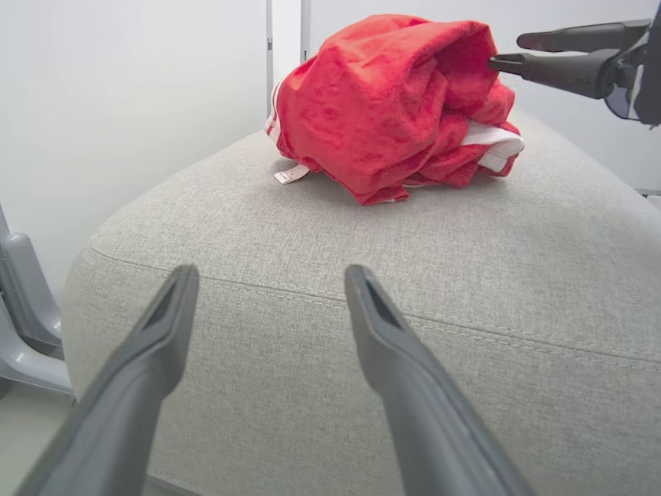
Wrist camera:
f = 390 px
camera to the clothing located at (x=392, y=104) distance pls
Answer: around 27 centimetres
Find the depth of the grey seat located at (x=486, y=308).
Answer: around 24 centimetres
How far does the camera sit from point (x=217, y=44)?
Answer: around 100 centimetres
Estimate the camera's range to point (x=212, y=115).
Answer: around 103 centimetres
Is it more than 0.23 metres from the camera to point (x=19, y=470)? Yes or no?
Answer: yes
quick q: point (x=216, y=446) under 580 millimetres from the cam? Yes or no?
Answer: yes
